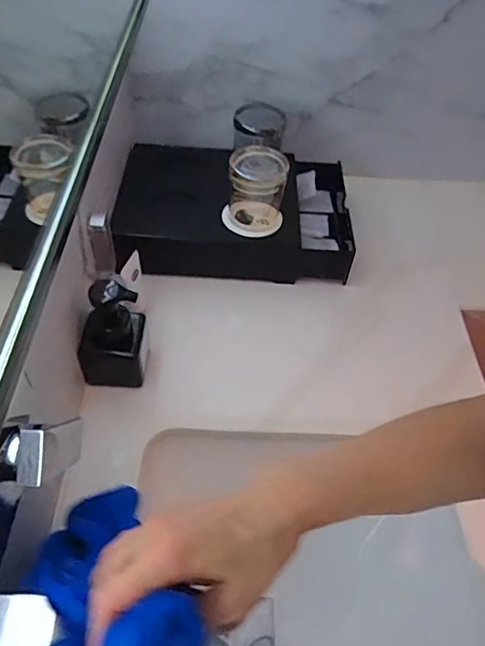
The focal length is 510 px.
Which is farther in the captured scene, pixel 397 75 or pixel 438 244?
pixel 438 244

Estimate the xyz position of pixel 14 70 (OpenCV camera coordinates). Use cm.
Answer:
(-36.1, -39.9, 81.2)

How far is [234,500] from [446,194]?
2.703ft

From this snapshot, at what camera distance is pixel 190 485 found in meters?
0.61

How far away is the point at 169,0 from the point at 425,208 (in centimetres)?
58.1

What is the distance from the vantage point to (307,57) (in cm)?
79.8

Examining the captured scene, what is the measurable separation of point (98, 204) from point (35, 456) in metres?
0.60

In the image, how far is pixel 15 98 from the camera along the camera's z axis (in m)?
0.83

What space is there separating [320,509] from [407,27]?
76.2cm

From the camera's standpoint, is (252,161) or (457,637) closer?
(457,637)

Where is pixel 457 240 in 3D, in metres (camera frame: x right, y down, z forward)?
(0.424, -0.162, 1.026)

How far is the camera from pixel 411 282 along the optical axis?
30.66 inches

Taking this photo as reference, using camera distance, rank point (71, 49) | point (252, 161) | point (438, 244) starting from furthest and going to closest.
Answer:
point (438, 244) → point (71, 49) → point (252, 161)

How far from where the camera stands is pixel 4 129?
87.6 centimetres

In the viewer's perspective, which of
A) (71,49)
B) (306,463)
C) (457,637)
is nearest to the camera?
(306,463)

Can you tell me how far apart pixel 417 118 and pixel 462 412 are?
712mm

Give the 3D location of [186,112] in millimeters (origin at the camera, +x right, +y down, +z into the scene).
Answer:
(-94, -352, 865)

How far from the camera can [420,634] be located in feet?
1.75

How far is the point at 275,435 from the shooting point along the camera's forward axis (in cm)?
61.8

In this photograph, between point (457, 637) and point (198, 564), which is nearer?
point (198, 564)

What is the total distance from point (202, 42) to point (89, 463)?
0.62 m

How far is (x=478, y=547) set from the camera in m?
0.54

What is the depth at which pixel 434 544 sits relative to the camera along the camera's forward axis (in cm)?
55.4
